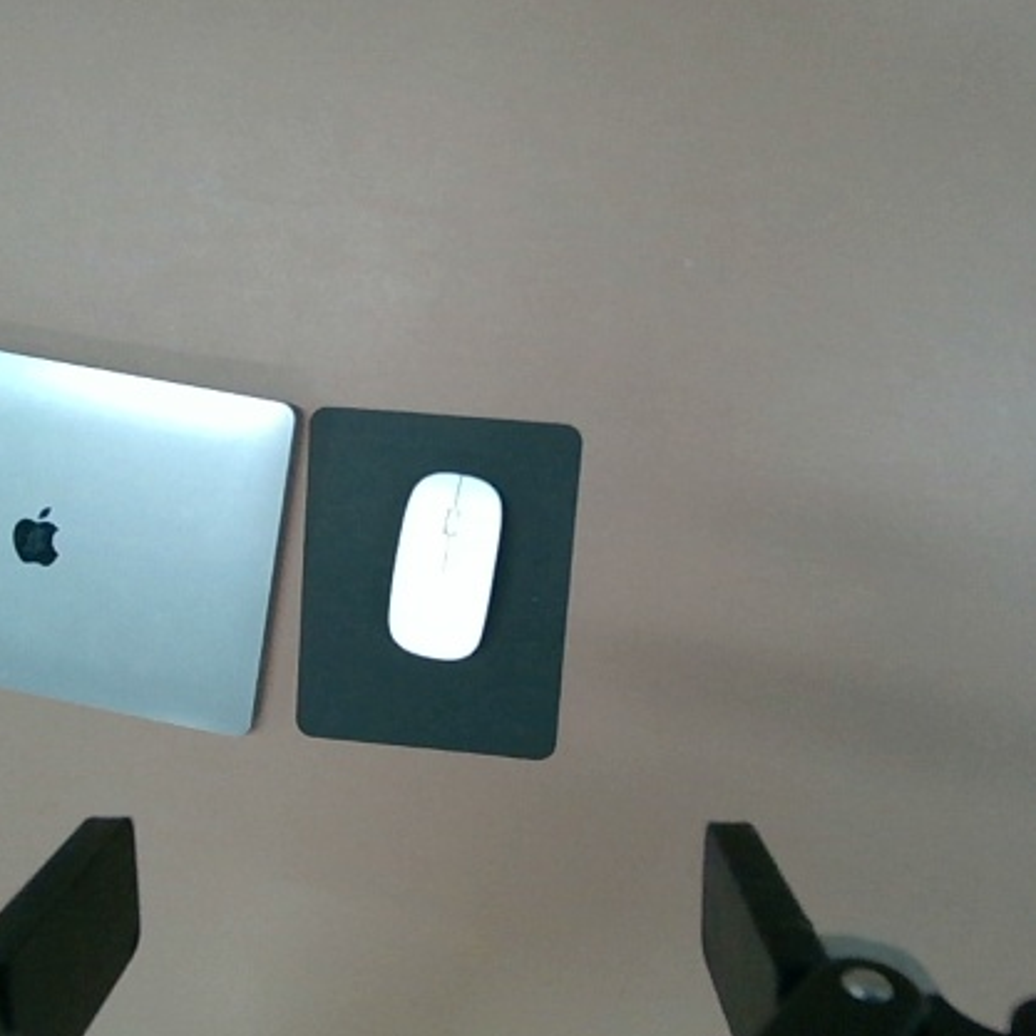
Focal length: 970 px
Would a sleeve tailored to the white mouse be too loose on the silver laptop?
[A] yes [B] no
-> [B]
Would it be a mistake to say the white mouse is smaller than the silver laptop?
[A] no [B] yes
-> [A]
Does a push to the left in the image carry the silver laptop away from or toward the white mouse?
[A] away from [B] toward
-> [A]
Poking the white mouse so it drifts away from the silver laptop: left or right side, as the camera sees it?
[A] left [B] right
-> [A]
